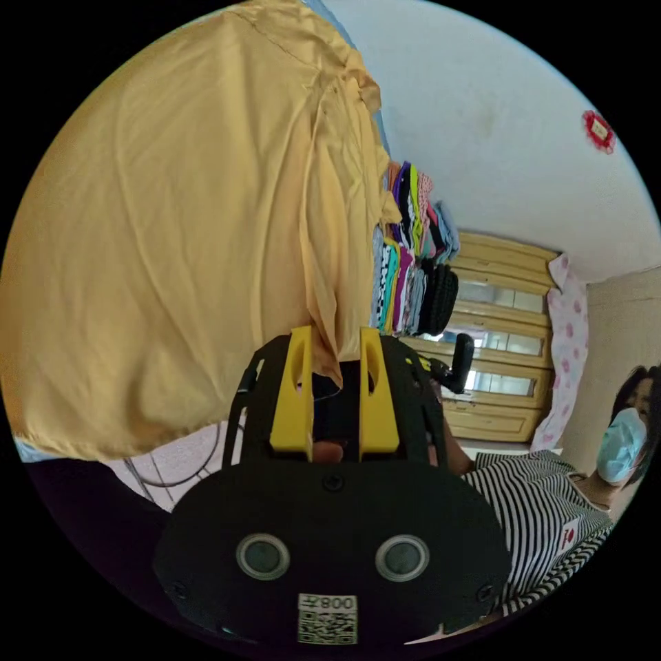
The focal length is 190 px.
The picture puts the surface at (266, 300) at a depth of 19.4cm.
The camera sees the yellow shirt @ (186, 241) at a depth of 10.2cm.
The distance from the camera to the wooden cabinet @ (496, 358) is 147.8cm.
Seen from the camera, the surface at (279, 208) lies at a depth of 18.1cm.
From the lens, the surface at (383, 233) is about 69.0cm away.
